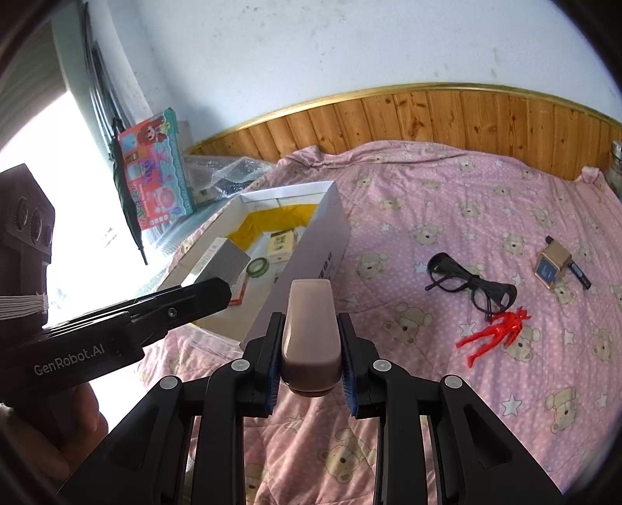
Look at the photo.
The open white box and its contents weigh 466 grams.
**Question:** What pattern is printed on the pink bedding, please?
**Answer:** Teddy bears and stars

**Question:** Tell me the distance from the viewpoint to the surface at column 332, row 366. (Unit: cm)
**Answer:** 8.1

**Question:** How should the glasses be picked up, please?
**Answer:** Please grip them gently by the frame and avoid touching or pressing on the lenses.

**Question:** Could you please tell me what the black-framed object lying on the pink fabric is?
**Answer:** A pair of glasses

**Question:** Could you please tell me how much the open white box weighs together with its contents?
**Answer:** The open white box and its contents weigh 466 grams.

